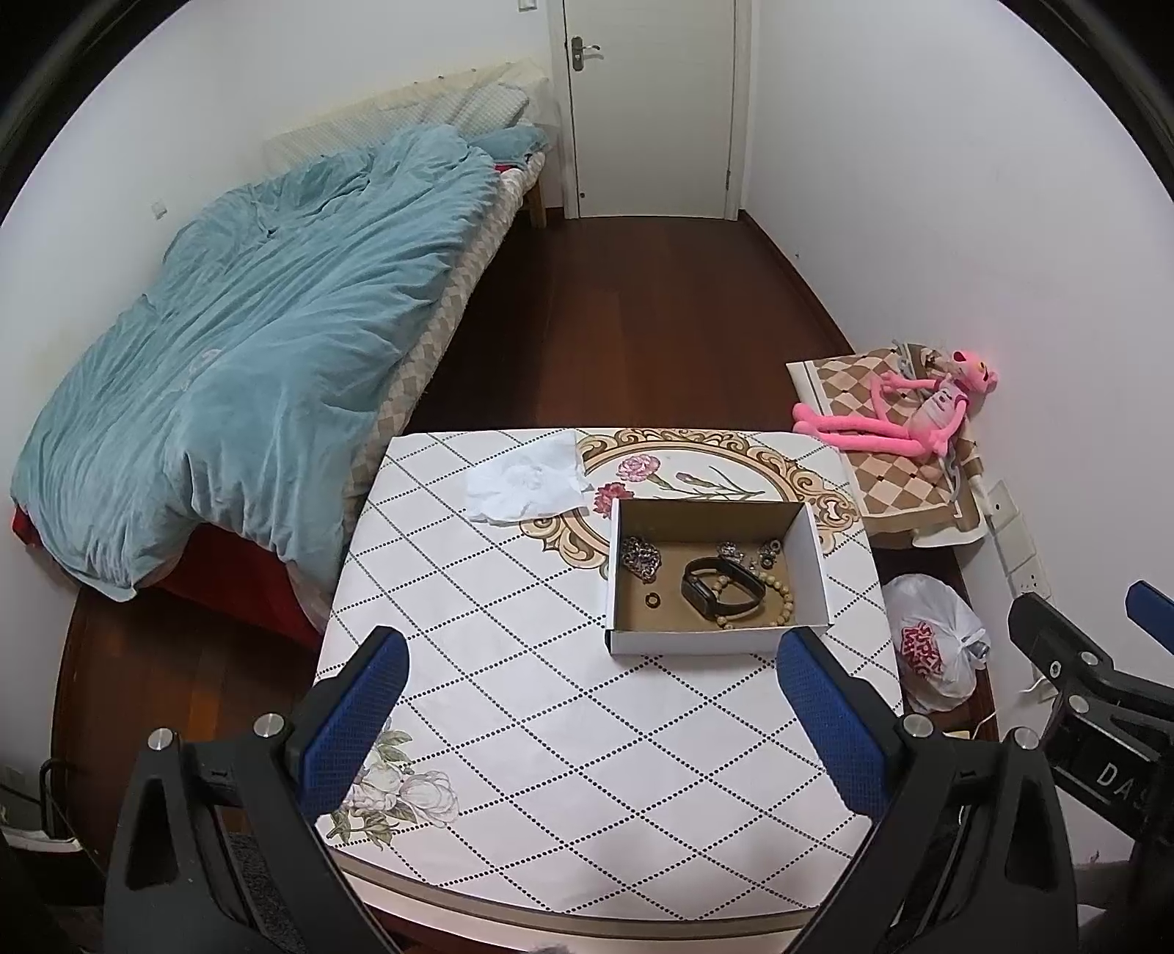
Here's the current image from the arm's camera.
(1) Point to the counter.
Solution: column 514, row 698
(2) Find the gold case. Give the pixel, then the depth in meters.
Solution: No gold case in view, so I can't say.
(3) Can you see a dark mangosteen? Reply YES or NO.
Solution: NO.
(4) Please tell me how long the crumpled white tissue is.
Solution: About 0.135 m, I think.
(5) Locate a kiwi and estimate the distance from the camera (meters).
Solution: No kiwi in view, so I can't say.
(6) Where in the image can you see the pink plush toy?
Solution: column 910, row 419
